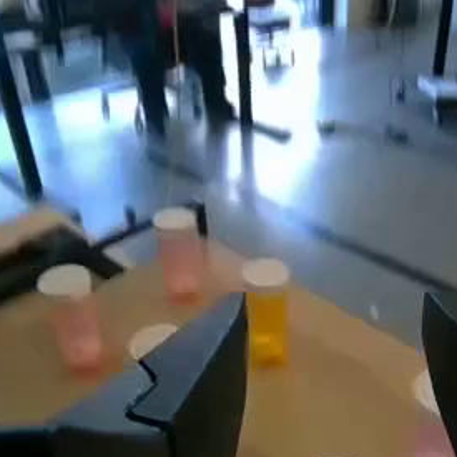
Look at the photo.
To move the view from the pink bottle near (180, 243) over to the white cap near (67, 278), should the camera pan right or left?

Left

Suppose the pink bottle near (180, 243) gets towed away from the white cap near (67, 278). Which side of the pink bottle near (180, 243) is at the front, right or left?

Right

